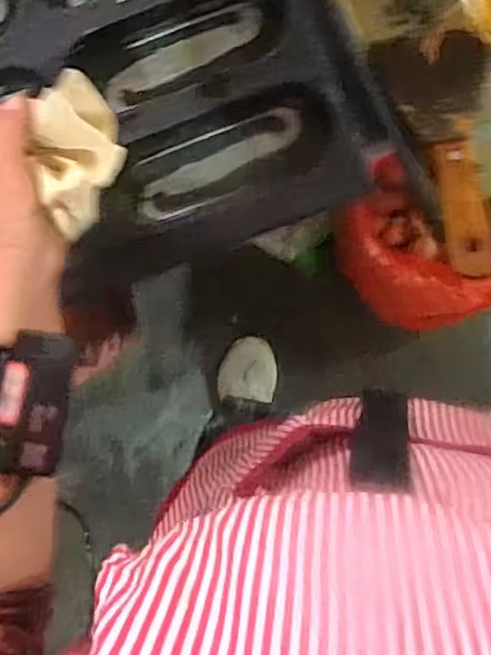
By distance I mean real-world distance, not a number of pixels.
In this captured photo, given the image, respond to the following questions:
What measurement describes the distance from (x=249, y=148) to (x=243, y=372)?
0.737 meters

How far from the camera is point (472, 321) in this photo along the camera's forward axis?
130.2 cm

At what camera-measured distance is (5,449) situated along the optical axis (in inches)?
13.50

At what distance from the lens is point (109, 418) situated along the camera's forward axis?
1316 millimetres

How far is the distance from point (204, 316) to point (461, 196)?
872mm

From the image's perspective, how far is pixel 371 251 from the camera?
3.347ft

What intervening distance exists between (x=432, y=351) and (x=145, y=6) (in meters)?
0.989

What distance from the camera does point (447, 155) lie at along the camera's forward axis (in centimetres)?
49.1

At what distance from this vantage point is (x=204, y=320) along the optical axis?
132.1 centimetres

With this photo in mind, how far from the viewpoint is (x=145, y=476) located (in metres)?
1.330

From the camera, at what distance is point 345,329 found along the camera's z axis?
1349mm

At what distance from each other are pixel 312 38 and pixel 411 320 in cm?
59.1

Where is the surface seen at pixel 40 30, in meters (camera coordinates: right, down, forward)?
(-0.166, -0.240, 0.497)

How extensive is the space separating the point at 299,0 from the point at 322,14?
2.1 centimetres

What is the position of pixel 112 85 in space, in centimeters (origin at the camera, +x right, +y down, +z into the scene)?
(-11.0, -19.9, 51.9)

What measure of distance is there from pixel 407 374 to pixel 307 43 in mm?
921

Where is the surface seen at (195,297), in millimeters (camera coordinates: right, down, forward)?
(-98, -67, 1309)

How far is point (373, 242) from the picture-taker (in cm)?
101.8
